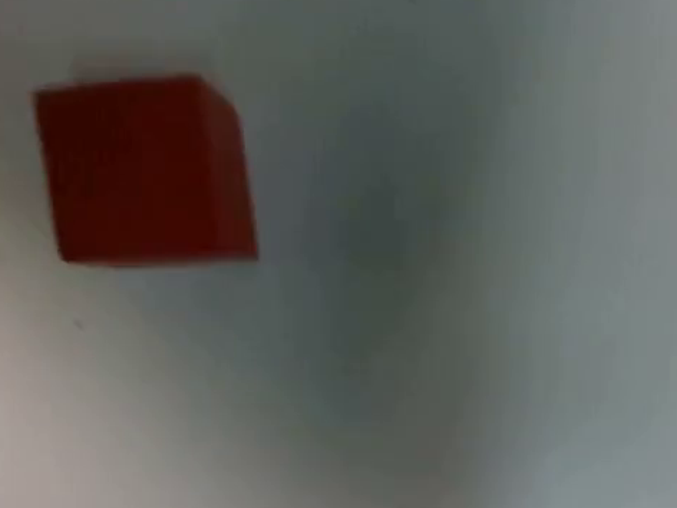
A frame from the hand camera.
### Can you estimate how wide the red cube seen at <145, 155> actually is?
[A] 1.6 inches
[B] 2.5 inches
[B] 2.5 inches

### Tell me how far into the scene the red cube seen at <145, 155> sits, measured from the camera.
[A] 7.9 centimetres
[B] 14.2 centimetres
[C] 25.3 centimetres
[C] 25.3 centimetres

